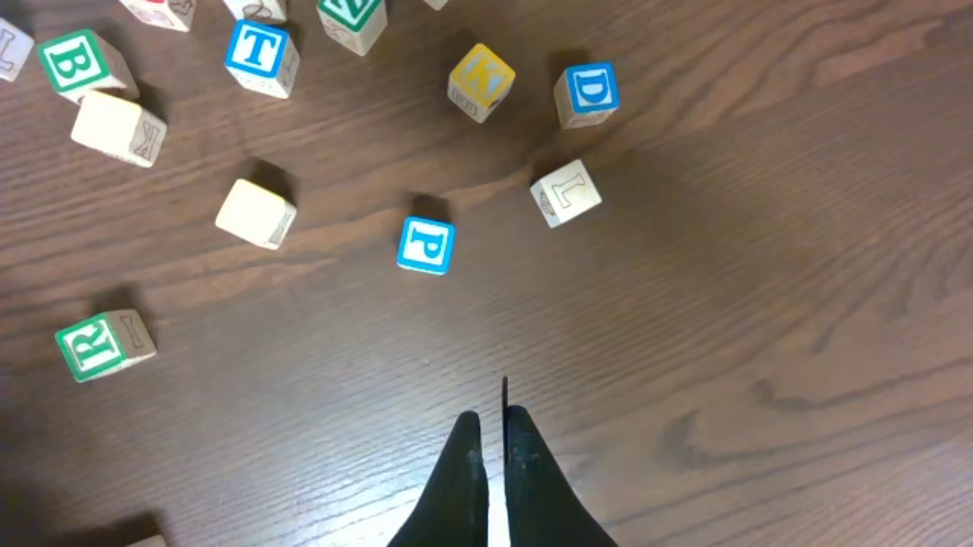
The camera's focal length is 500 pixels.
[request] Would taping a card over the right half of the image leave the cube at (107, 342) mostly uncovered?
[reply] Yes.
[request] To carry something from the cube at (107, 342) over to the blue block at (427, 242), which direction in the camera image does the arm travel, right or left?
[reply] Right.
